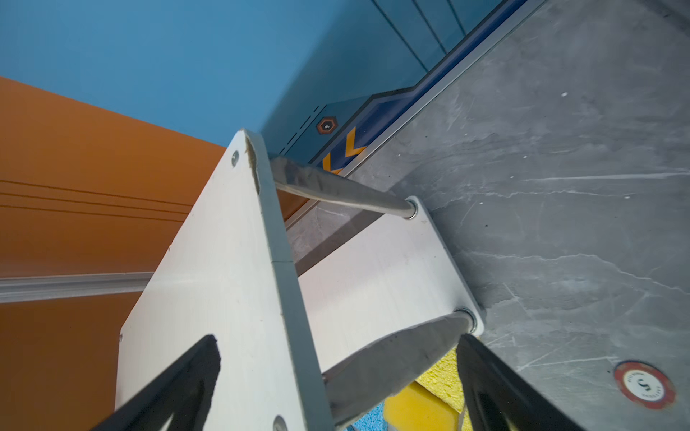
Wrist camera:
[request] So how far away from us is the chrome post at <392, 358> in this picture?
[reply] 0.179 m
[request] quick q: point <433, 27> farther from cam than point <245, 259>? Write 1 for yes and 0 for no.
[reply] 1
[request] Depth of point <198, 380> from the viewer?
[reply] 0.082 m
